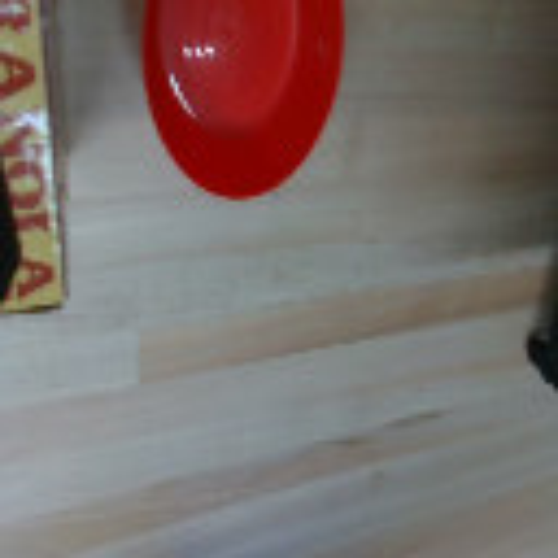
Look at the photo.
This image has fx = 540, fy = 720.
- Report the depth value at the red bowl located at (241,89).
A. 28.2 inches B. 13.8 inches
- B.
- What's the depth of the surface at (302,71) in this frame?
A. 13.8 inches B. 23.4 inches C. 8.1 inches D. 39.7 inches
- A.
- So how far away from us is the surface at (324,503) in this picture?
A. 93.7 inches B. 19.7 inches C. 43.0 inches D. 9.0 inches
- B.
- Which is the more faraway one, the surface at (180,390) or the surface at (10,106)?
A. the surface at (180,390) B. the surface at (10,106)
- A.
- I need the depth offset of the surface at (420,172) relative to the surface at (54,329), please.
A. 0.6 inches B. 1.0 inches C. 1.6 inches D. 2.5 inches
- D.
